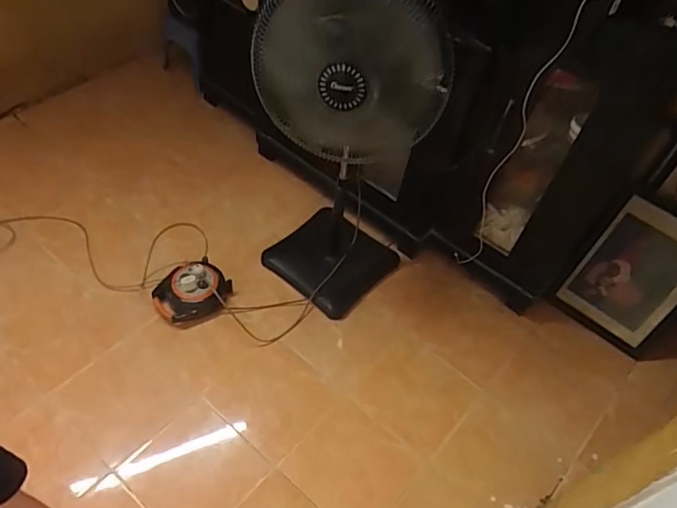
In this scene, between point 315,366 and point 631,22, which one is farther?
point 315,366

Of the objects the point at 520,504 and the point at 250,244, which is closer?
the point at 520,504

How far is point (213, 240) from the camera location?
189.6cm

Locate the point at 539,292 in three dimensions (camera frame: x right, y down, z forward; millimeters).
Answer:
(636, 129, 1781)

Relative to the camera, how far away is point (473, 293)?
6.100 feet

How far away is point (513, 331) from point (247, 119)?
1283 mm

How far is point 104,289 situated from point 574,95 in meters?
1.45

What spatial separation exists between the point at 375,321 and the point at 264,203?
59.3cm

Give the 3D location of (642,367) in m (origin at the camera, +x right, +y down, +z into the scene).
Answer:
(0.946, 0.357, 1.734)

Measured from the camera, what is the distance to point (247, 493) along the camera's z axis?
136.5 cm

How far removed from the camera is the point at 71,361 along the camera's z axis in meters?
1.50

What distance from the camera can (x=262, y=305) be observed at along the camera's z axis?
5.695 feet

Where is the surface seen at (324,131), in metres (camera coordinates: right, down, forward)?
(-0.042, -0.335, 1.561)

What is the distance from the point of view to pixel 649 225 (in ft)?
5.60

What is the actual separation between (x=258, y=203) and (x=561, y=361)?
3.710ft

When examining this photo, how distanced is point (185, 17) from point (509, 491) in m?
2.02

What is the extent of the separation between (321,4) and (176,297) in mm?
934

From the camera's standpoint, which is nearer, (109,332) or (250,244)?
(109,332)

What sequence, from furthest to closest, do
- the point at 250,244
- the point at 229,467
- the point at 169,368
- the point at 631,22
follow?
the point at 250,244 > the point at 169,368 > the point at 229,467 > the point at 631,22

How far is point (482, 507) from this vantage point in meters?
1.40

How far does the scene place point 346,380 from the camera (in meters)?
1.61

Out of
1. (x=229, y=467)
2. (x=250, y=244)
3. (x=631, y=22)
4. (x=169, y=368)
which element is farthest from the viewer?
(x=250, y=244)

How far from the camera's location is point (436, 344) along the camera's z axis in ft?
5.67
